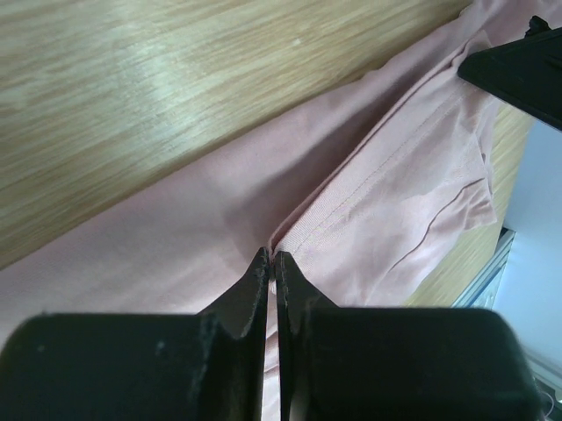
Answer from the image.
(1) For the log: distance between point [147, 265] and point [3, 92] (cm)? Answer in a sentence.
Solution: The segment joining point [147, 265] and point [3, 92] has a length of 7.3 cm.
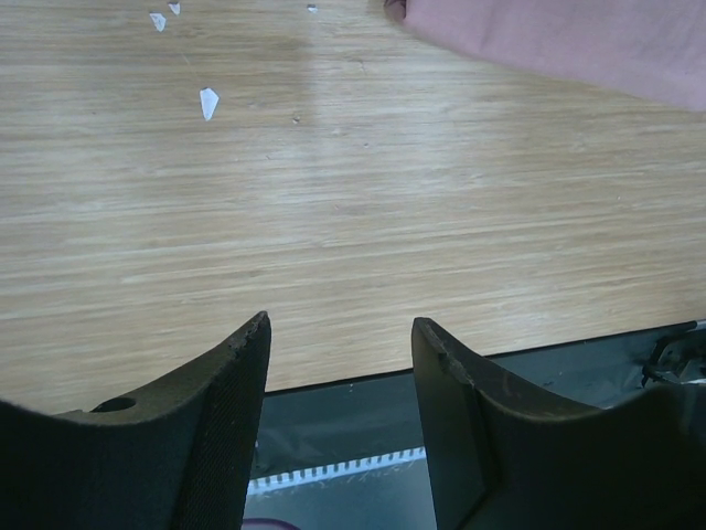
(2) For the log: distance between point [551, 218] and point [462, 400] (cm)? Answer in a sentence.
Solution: The segment joining point [551, 218] and point [462, 400] has a length of 27.8 cm.
